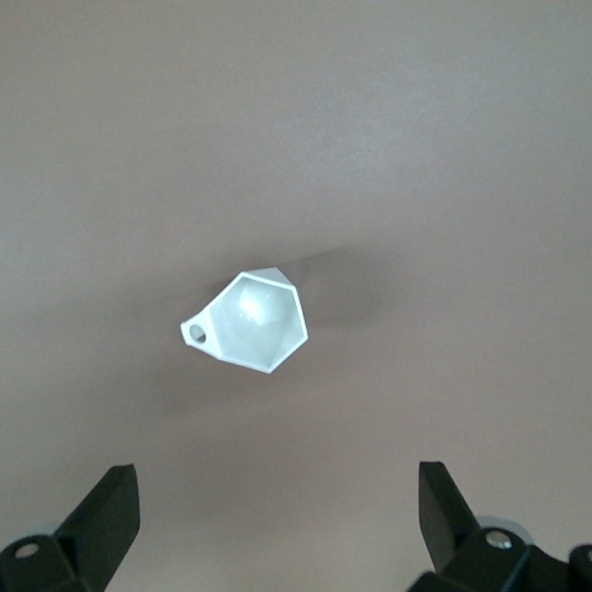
If you want to line up with the cup, is it a left or a right move? -> left
How much more forward travel do the fingers need to be level with the cup? -> 31.8 centimeters
